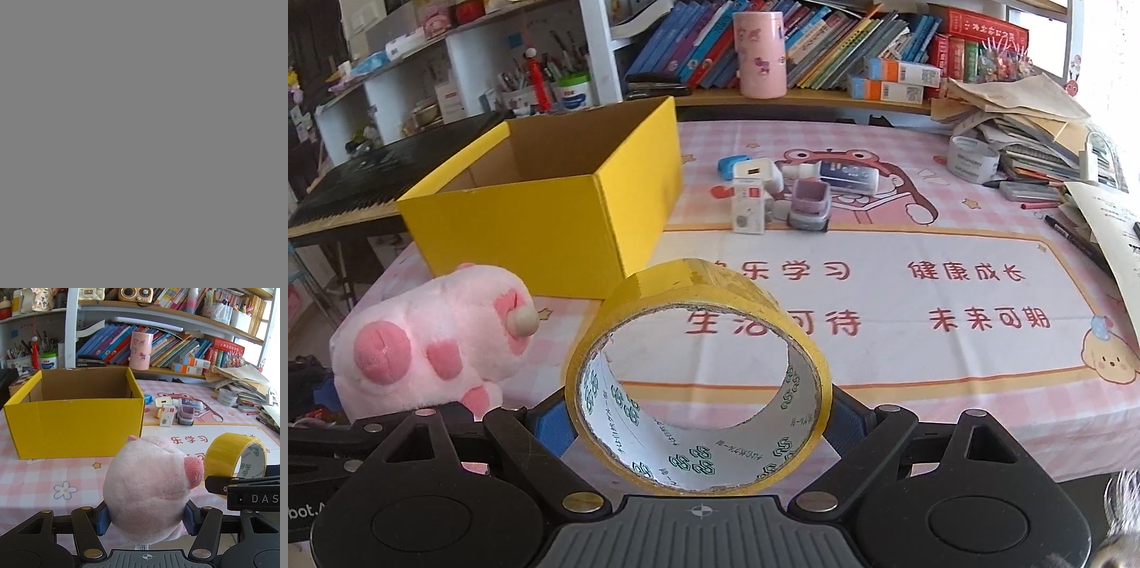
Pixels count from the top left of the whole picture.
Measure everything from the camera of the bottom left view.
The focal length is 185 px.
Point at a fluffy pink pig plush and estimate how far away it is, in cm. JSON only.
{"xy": [147, 489], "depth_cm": 10.6}
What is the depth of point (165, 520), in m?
0.110
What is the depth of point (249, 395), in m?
0.682
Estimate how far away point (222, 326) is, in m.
0.633
